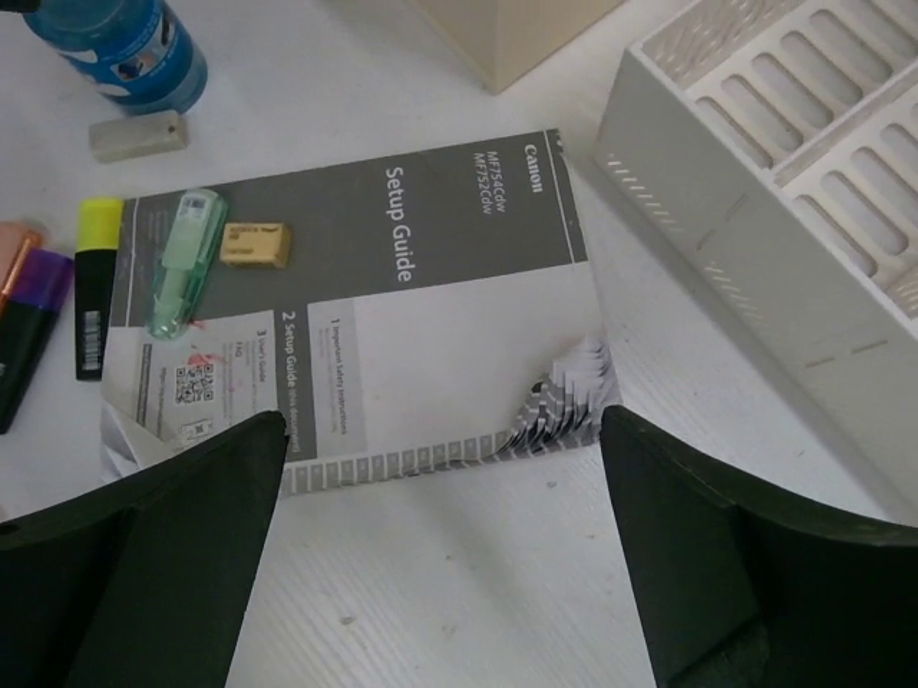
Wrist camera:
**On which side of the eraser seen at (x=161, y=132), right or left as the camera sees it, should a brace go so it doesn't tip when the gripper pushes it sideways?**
left

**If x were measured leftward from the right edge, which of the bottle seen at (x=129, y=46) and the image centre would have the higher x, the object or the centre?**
the object

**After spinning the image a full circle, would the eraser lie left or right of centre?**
left

